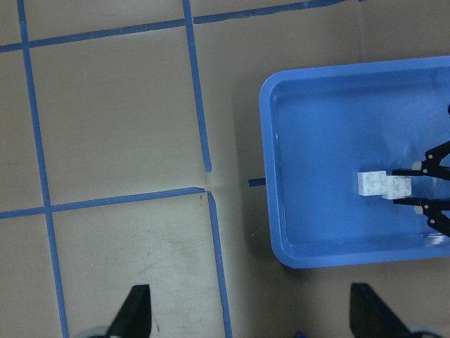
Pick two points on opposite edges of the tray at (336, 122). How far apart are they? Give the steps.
Real size ≈ 26.2 cm
Edge pixels: (353, 65), (369, 261)
Apparent size = √((369 − 353)² + (261 − 65)²) = 197 px
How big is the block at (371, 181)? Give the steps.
Real size ≈ 3.2 cm
Edge pixels: (371, 172), (372, 195)
Apparent size = √((372 − 371)² + (195 − 172)²) = 23 px
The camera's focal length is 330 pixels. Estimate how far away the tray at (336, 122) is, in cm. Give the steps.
Depth = focal length × real size ÷ apparent size = 330 × 26.2 ÷ 197 = 43.9 cm
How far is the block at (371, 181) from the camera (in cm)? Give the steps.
Depth = focal length × real size ÷ apparent size = 330 × 3.2 ÷ 23 = 45.9 cm
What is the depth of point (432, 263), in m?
0.465
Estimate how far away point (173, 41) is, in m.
0.464
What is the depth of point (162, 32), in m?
0.464
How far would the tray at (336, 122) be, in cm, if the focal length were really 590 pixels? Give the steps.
Depth = focal length × real size ÷ apparent size = 590 × 26.2 ÷ 197 = 78.5 cm
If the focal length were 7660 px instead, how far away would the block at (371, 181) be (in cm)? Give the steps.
Depth = focal length × real size ÷ apparent size = 7660 × 3.2 ÷ 23 = 1065.7 cm
